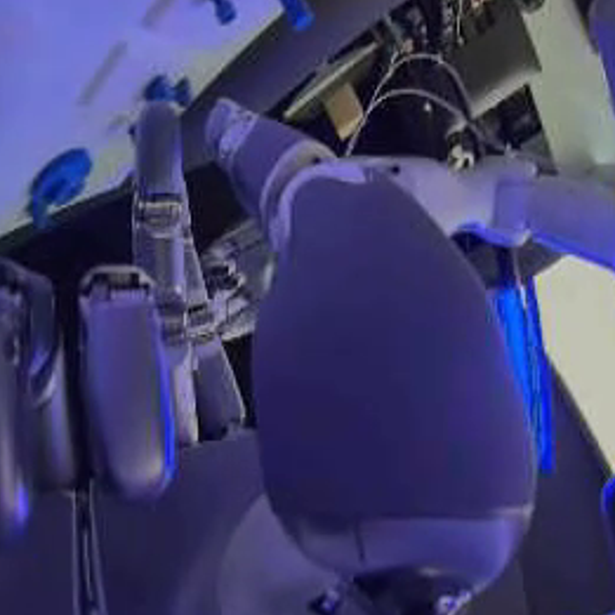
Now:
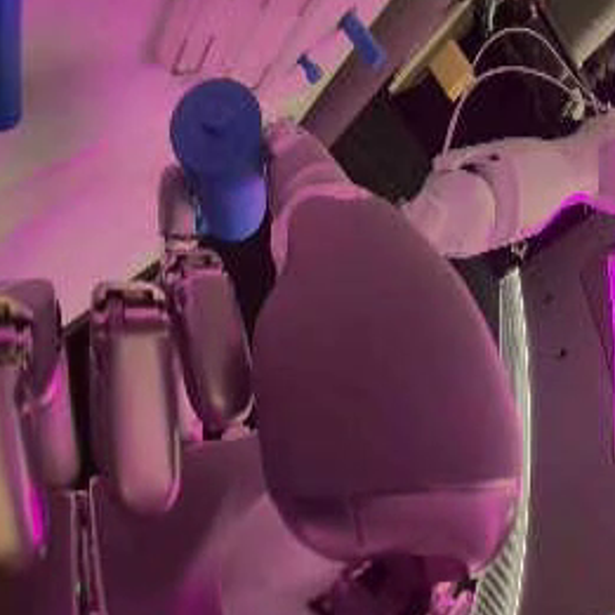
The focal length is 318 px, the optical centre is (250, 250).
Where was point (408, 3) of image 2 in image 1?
[332, 0]
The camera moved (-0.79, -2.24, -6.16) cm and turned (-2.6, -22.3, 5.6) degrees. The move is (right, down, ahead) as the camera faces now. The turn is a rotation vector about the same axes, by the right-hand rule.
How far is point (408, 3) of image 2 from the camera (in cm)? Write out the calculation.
Same point in image 1: (332, 0)
Lens distortion: too large to triangulate
Depth ≈ 32.7 cm
